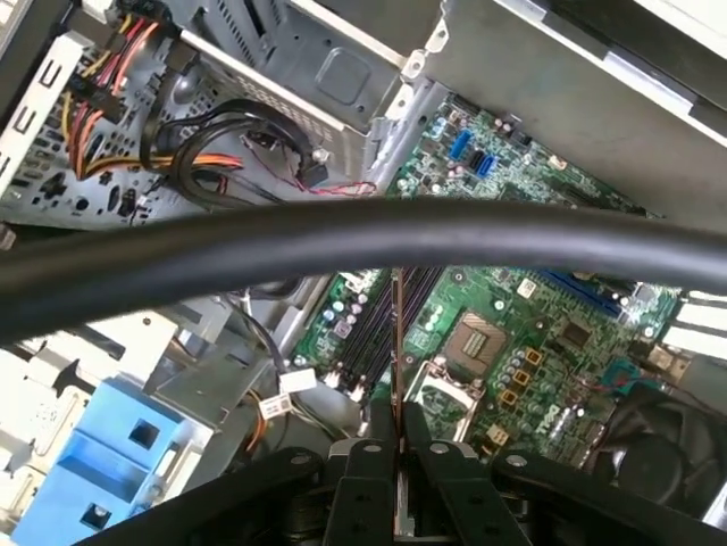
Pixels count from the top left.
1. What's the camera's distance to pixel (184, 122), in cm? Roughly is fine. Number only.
27
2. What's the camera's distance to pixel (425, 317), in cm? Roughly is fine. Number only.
35
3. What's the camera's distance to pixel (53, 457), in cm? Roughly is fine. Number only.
20
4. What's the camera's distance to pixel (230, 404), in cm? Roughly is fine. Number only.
23
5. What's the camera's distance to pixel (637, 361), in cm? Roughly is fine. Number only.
35
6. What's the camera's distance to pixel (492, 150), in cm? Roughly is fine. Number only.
34
